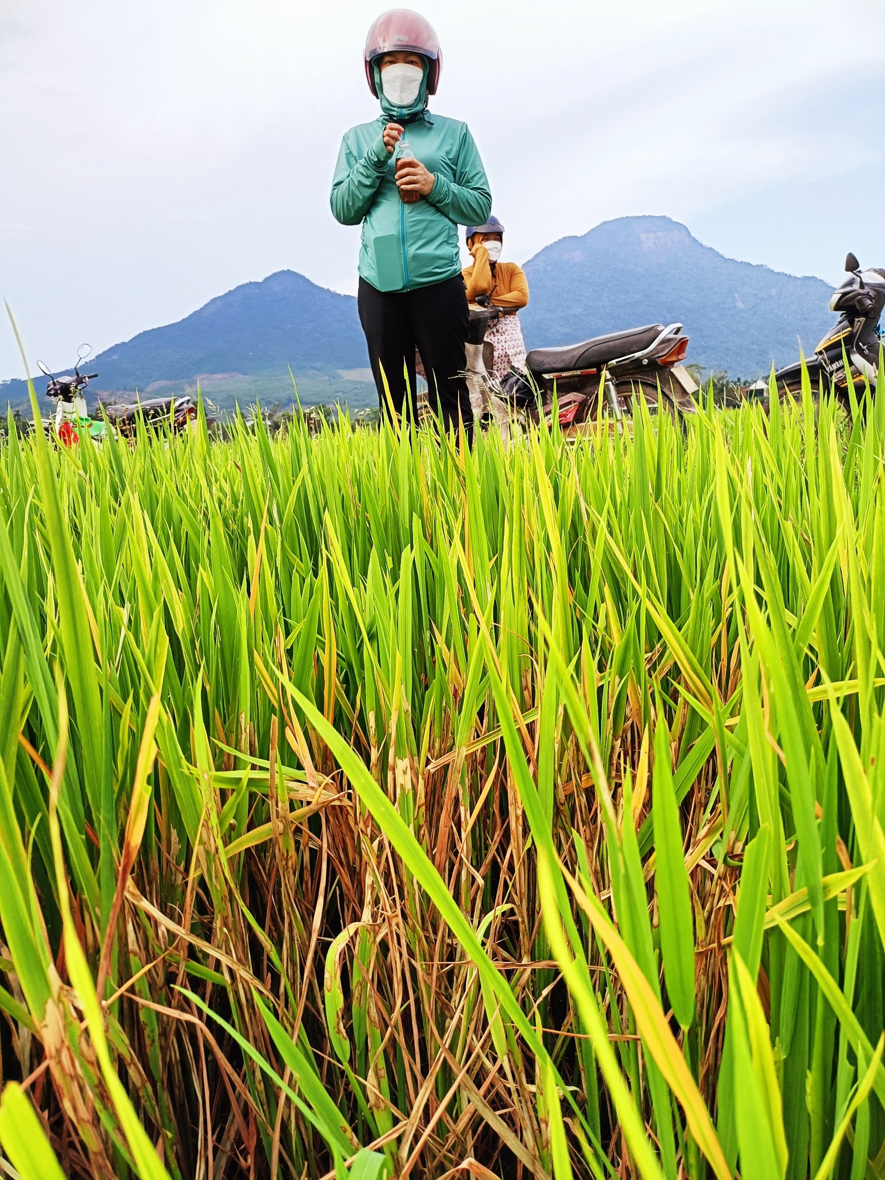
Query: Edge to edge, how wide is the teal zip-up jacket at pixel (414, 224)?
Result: I'd say 0.47m.
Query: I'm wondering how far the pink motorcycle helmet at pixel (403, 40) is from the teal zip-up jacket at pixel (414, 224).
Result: That's roughly 0.53m.
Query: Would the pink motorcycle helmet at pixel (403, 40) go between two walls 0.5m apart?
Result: Yes.
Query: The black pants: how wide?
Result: Something like 0.31m.
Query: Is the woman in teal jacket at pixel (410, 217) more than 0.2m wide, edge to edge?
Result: Yes.
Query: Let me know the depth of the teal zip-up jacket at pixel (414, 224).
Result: That's 2.78m.
